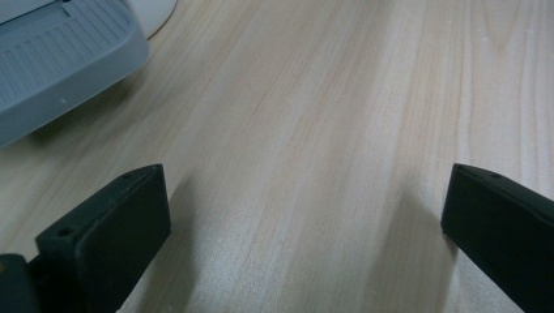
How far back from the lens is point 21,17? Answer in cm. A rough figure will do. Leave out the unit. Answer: 10
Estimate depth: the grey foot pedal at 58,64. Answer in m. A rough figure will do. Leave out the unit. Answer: 0.09
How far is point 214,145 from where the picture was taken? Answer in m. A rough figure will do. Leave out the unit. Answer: 0.11
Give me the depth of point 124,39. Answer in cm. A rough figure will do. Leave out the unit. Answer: 9
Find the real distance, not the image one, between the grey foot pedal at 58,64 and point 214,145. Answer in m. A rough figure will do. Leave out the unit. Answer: 0.05
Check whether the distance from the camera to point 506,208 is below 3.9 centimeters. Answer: nope
